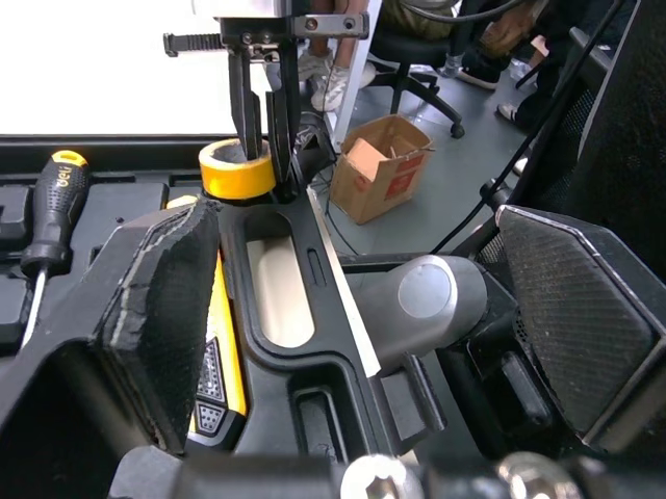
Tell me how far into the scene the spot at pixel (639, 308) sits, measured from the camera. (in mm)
The spot at pixel (639, 308) has a depth from the camera of 61 mm.
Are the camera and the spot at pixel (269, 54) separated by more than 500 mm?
No
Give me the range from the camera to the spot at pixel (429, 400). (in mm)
The depth of the spot at pixel (429, 400) is 168 mm.
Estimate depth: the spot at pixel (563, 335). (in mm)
The camera is separated from the spot at pixel (563, 335) by 77 mm.
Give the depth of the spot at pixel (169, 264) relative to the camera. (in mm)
From the lens, the spot at pixel (169, 264) is about 68 mm away.
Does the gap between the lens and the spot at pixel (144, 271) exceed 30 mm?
Yes
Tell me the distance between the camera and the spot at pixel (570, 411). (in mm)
From the lens, the spot at pixel (570, 411) is about 76 mm away.
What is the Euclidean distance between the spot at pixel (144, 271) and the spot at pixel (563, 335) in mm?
distance from the spot at pixel (144, 271) to the spot at pixel (563, 335) is roughly 76 mm
